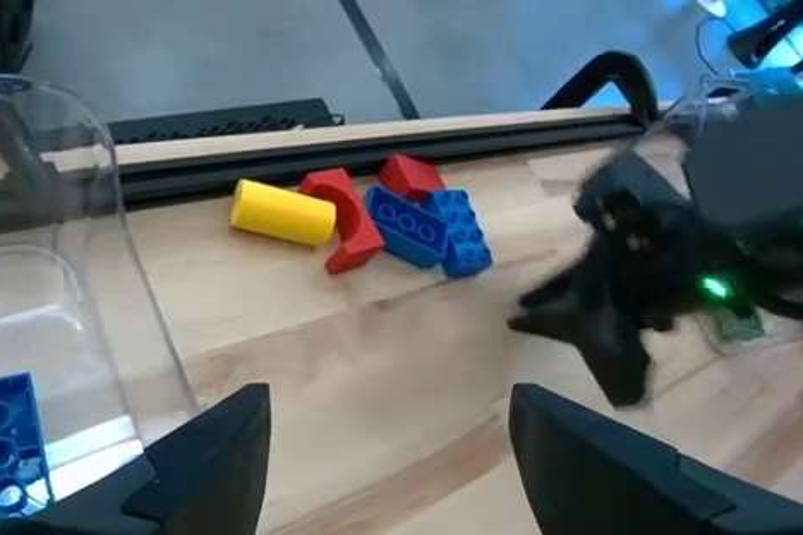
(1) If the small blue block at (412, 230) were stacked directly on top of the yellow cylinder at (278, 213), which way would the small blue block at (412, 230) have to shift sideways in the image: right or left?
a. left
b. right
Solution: a. left
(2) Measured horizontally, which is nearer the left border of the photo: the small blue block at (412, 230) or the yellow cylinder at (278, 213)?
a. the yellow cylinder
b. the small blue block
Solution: a. the yellow cylinder
